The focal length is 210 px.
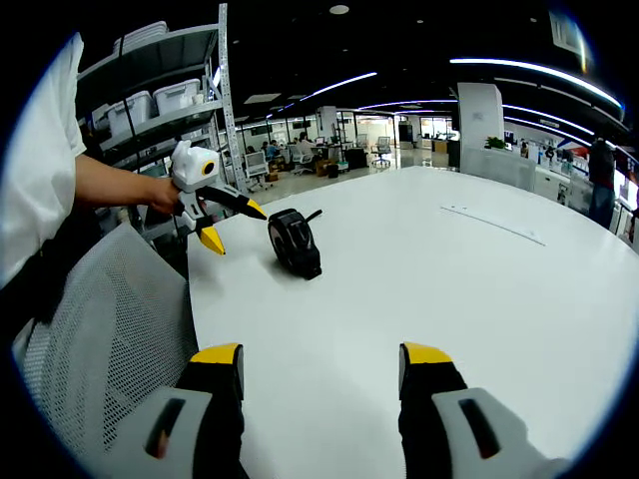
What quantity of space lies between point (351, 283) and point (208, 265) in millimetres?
276

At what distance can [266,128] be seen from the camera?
16.717ft

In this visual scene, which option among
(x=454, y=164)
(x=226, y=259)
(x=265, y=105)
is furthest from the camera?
(x=265, y=105)

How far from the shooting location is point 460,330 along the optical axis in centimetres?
17.6

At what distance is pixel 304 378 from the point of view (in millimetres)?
164

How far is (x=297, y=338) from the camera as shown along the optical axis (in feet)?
0.678

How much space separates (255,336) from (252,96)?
220.51 inches

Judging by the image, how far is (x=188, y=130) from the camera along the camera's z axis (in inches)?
44.11

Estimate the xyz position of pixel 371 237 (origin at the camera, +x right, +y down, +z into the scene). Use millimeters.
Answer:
(90, -17, 382)

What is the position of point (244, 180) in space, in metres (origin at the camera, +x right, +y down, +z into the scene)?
(-0.411, -0.346, 1.011)

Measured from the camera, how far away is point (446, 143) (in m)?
4.348

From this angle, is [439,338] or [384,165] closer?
[439,338]

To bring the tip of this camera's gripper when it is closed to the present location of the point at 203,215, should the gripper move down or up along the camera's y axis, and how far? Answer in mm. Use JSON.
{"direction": "up", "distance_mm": 114}

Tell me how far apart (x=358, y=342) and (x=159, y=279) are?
30.3 centimetres

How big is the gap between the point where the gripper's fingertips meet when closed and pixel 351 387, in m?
0.068

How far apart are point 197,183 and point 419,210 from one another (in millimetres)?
481

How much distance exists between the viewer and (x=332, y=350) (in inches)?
7.44

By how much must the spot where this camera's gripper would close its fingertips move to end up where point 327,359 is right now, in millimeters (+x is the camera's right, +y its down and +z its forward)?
(1, 46, 54)

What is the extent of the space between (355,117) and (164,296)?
617.3cm

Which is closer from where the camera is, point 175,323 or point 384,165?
point 175,323

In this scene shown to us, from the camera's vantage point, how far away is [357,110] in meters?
4.964

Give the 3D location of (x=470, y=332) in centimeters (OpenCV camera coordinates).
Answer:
(15.7, 9.2, 17.0)

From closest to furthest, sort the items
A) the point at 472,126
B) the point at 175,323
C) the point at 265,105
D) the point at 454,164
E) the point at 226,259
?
the point at 175,323 → the point at 226,259 → the point at 472,126 → the point at 454,164 → the point at 265,105

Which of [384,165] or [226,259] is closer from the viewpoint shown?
[226,259]

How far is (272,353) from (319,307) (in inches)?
3.16

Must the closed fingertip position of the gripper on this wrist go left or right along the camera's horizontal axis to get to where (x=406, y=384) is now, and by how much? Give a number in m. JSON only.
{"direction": "right", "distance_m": 0.031}

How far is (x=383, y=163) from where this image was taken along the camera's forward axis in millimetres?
4836
